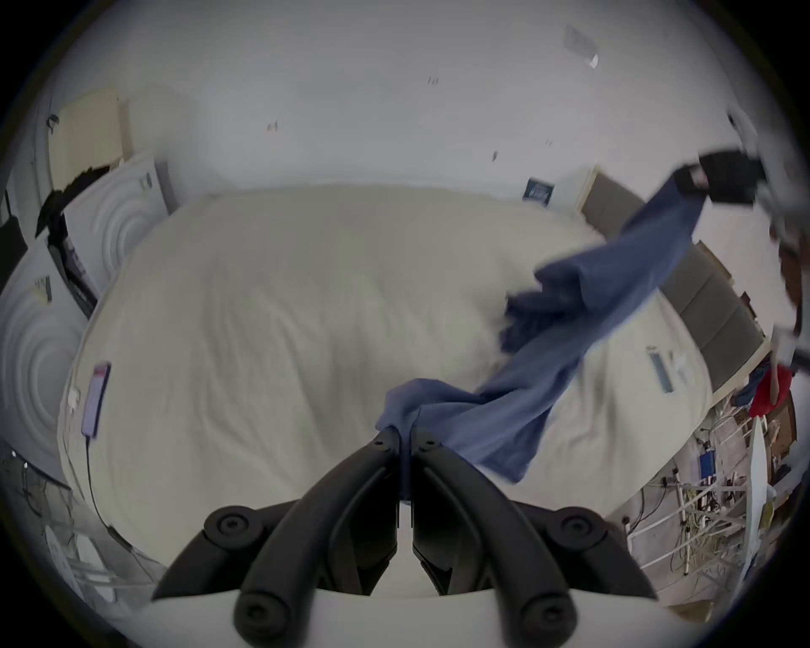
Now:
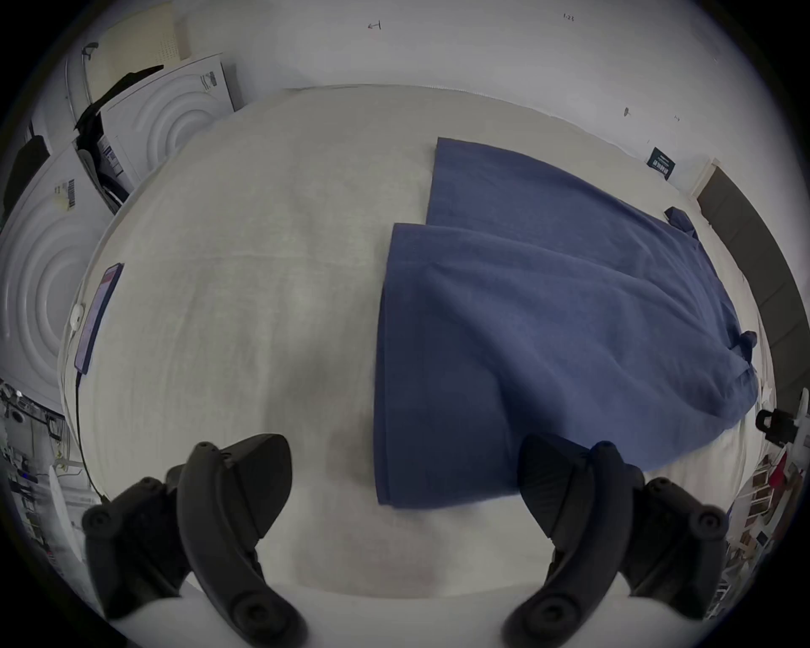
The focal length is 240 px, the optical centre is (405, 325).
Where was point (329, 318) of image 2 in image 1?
[229, 411]
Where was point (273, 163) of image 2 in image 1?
[197, 314]
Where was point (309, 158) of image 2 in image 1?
[215, 312]
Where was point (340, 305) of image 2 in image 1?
[232, 405]
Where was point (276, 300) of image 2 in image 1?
[209, 404]
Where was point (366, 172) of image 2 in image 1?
[243, 327]
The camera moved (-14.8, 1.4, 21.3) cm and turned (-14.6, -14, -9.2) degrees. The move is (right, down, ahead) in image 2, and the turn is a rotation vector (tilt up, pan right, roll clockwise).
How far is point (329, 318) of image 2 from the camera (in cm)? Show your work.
In image 1: (229, 411)
Lens distortion: too large to triangulate
Depth: about 13.8 cm
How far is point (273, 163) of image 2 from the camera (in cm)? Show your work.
In image 1: (197, 314)
Lens distortion: too large to triangulate
Depth: about 22.5 cm
